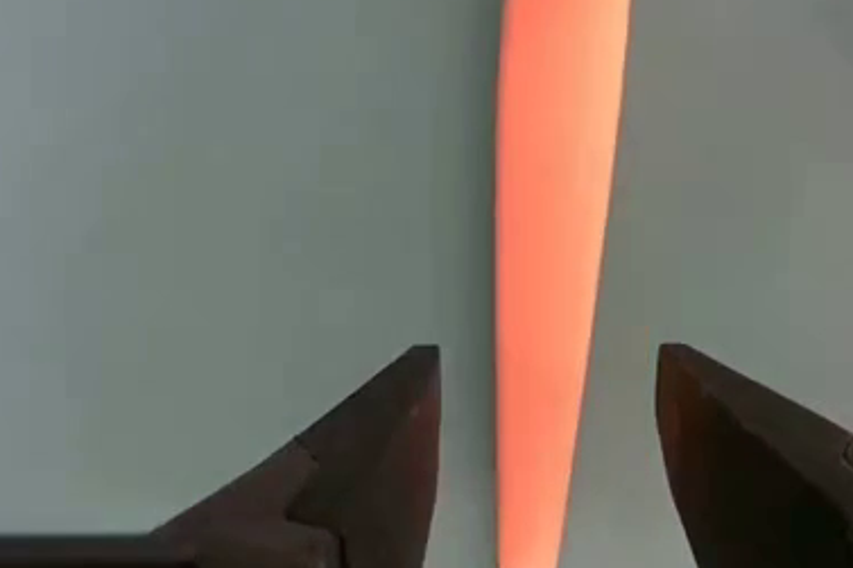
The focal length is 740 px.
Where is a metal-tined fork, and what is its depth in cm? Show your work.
Position in the image: (555, 195)
Edges: (494, 278), (597, 287)
Size in pixels = sqrt((597 - 494)**2 + (287 - 278)**2) = 103 px
True size ~ 1.8 cm
Distance from the camera = focal length * true size / size in pixels = 740 * 1.8 / 103 = 12.9 cm
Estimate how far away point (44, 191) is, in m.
0.134
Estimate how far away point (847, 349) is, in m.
0.143
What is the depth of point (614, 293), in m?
0.140
